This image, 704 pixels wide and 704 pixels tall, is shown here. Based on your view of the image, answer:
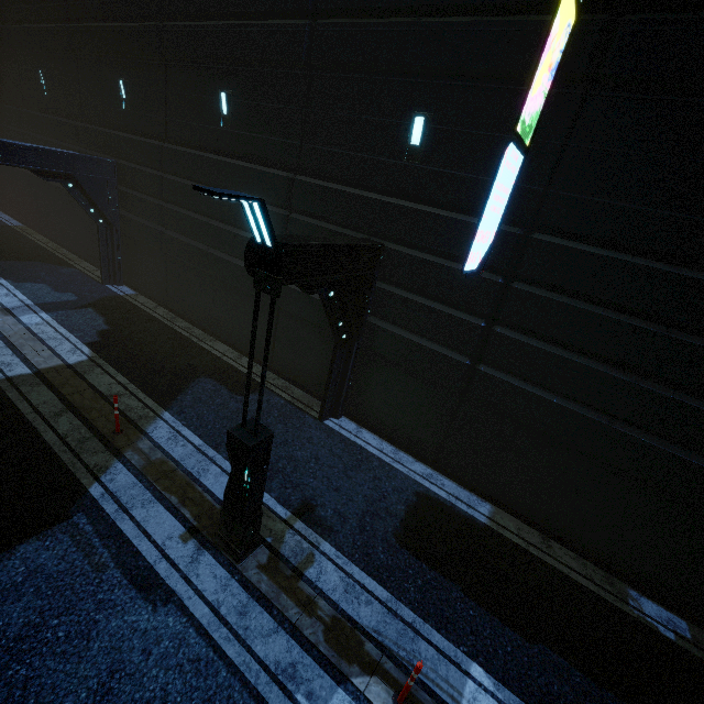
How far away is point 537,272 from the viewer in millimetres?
6645

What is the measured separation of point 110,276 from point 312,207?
36.5 ft

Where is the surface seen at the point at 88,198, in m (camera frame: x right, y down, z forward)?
(-10.00, -5.83, 13.37)

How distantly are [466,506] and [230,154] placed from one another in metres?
11.8

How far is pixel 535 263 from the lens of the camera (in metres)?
6.63

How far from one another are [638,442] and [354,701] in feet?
20.4

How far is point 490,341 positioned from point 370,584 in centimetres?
514

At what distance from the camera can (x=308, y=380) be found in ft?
35.9

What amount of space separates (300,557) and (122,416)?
5.44m

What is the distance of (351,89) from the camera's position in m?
7.99

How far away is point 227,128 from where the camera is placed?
10312mm

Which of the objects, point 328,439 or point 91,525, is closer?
point 91,525

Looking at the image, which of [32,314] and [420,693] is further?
[32,314]

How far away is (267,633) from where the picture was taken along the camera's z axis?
16.6 ft

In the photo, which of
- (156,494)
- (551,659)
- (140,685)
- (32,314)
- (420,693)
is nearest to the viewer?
(140,685)

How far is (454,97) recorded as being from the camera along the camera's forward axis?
6895 mm

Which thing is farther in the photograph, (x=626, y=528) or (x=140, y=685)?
(x=626, y=528)

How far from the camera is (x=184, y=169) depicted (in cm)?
1147

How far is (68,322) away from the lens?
38.1 ft

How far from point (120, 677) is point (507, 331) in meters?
8.03

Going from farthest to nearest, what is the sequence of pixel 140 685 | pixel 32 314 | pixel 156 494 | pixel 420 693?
pixel 32 314 > pixel 156 494 > pixel 420 693 > pixel 140 685

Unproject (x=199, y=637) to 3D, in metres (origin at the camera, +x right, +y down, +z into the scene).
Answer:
(-2.10, 3.93, 4.85)

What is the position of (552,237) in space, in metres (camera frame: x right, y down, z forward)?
(3.67, -2.10, 6.44)
